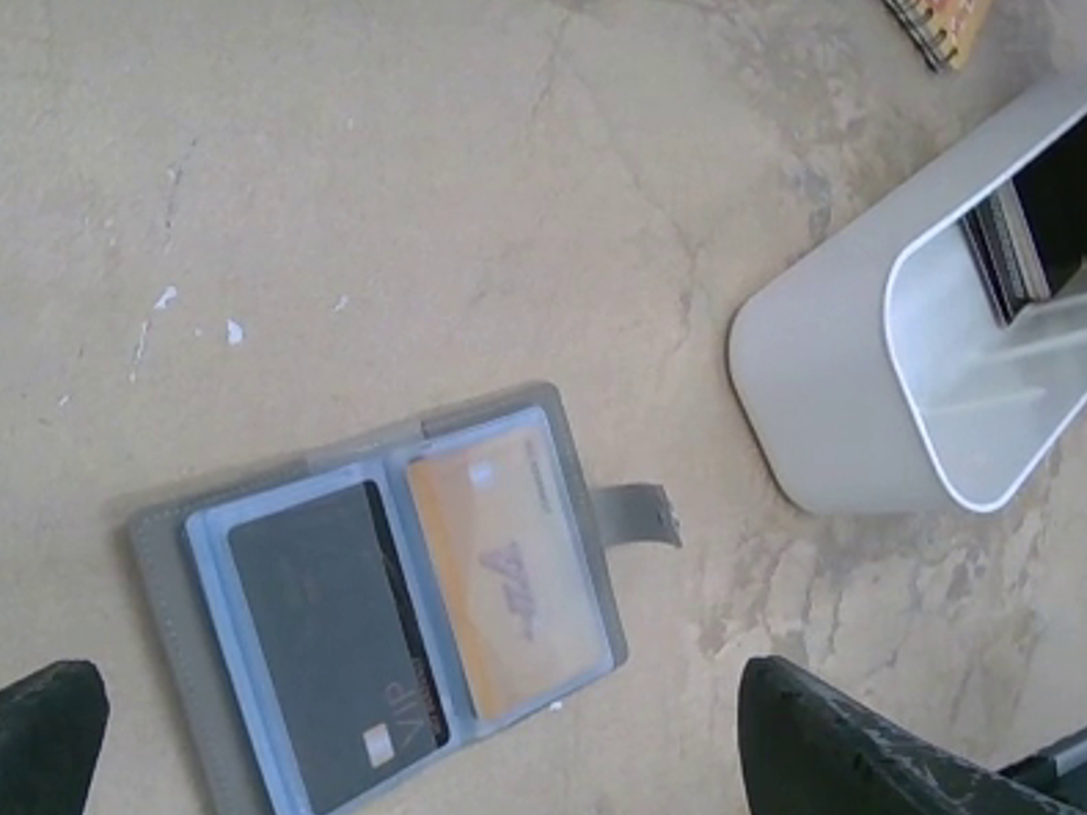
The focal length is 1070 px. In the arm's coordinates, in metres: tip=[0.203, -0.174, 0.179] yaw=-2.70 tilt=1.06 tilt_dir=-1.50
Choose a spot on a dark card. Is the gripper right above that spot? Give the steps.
Dark card: pixel (317, 563)
Going straight down, the gripper lands at: (100, 658)
Gap right in the picture ≈ 0.056 m
Gap up in the picture ≈ 0.028 m
Picture right, in the arm's axes = (cos(yaw), sin(yaw)) = (cos(-2.70), sin(-2.70)) = (-0.904, -0.427)
Picture up, in the arm's axes = (-sin(yaw), cos(yaw)) = (0.427, -0.904)
Move = gap right × picture right + gap up × picture up = 0.056 × (-0.904, -0.427) + 0.028 × (0.427, -0.904) = (-0.039, -0.049) m
New position = tip + move = (0.203, -0.174) + (-0.039, -0.049) = (0.164, -0.223) m
Distance to move = √((-0.039)² + (-0.049)²) = 0.063 m
Lined up (within 0.02 m)? 0.063 ≥ 0.02, so no
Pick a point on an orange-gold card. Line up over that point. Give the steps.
Orange-gold card: pixel (491, 494)
Going straight down, the gripper lands at: (100, 658)
Gap right in the picture ≈ 0.118 m
Gap up in the picture ≈ 0.051 m
Picture right, in the arm's axes = (cos(yaw), sin(yaw)) = (cos(-2.70), sin(-2.70)) = (-0.904, -0.427)
Picture up, in the arm's axes = (-sin(yaw), cos(yaw)) = (0.427, -0.904)
Move = gap right × picture right + gap up × picture up = 0.118 × (-0.904, -0.427) + 0.051 × (0.427, -0.904) = (-0.085, -0.096) m
New position = tip + move = (0.203, -0.174) + (-0.085, -0.096) = (0.118, -0.270) m
Distance to move = √((-0.085)² + (-0.096)²) = 0.128 m
Already lined up (within 0.02 m)? 0.128 ≥ 0.02, so no
